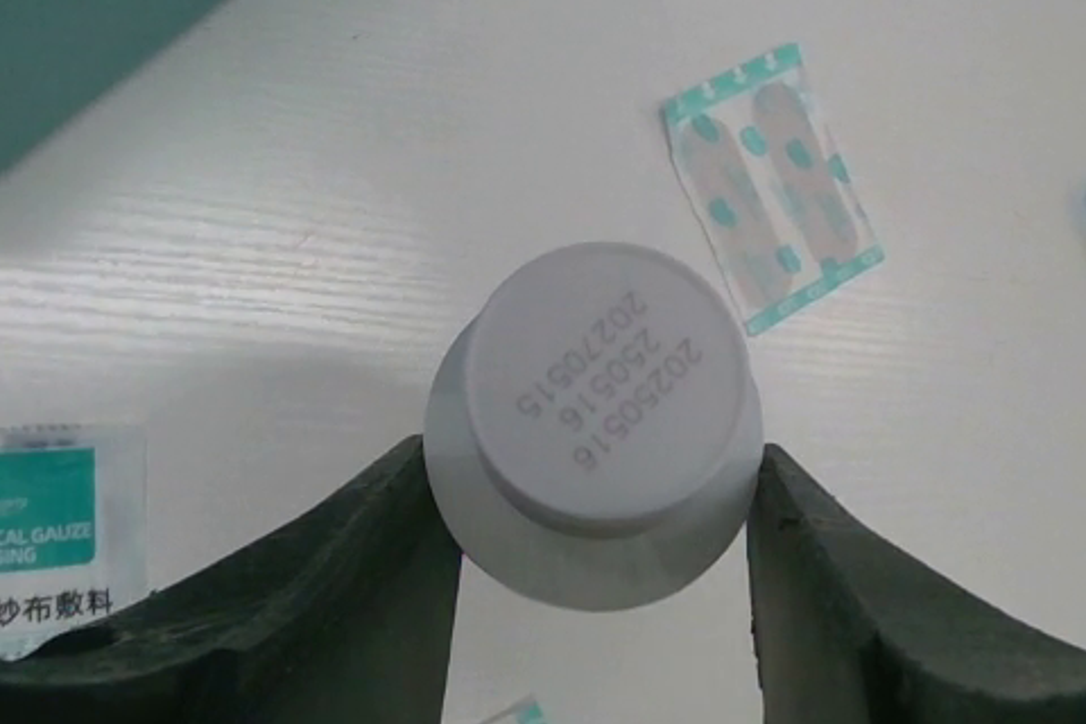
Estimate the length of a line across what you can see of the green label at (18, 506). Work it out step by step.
Real size ≈ 3.2 cm
Endpoints: (16, 451), (21, 568)
Size in pixels = sqrt((21 - 16)^2 + (568 - 451)^2) = 117 px
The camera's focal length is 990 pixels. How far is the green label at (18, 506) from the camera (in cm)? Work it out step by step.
Depth = focal length * real size / size in pixels = 990 * 3.2 / 117 = 27.1 cm
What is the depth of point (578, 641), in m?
0.33
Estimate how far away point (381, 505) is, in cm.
11.1
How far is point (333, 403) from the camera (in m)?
0.29
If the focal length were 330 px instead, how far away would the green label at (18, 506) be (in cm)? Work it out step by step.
Depth = focal length * real size / size in pixels = 330 * 3.2 / 117 = 9.0 cm
